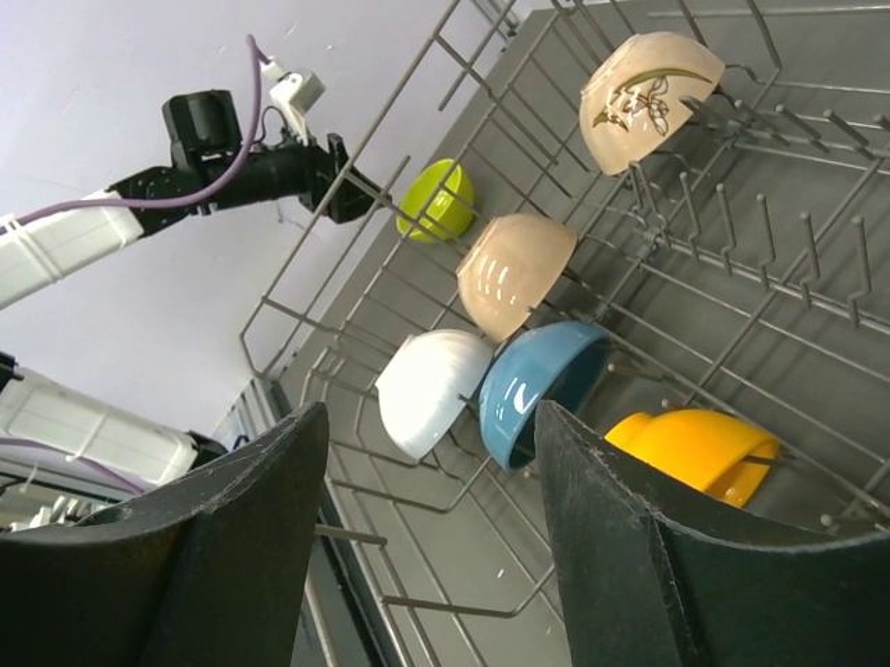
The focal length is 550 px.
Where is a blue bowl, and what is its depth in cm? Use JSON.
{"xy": [554, 361], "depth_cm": 33.5}
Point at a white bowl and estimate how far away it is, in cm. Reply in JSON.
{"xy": [437, 368], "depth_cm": 42.8}
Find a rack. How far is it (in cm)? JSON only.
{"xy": [730, 270], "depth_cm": 37.8}
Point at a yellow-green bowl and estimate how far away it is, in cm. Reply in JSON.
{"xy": [452, 216], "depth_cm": 66.3}
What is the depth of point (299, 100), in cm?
58.0
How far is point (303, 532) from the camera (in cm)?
11.9
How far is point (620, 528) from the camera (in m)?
0.08
